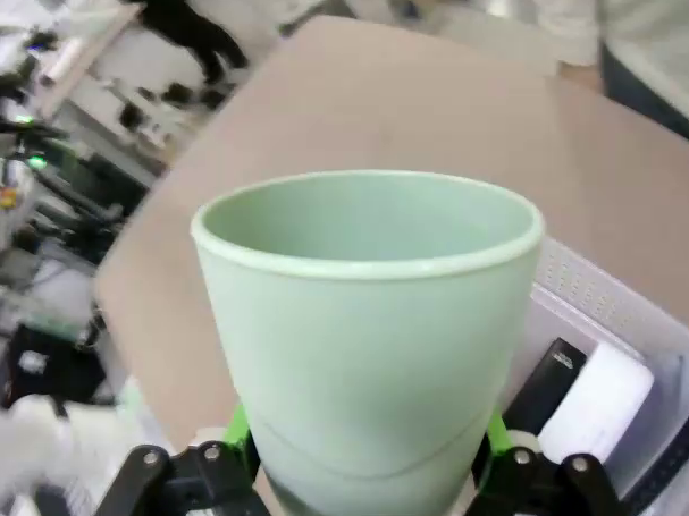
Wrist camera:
The photo places pixel (210, 85) at a depth of 230.8 centimeters.
Looking through the camera, pixel (429, 59) is about 46.8 centimeters away.
The distance from the camera to pixel (328, 406) is 7.3 centimeters.
The distance from the camera to pixel (668, 271) comes out to 26.6 centimeters.
Between pixel (429, 59) and pixel (14, 210), the distance is 188.0 centimeters.
As the crow flies, pixel (305, 492) to pixel (668, 271) is 33.3 centimeters.
The distance from the camera to pixel (14, 210) comes out to 143.3 centimeters.
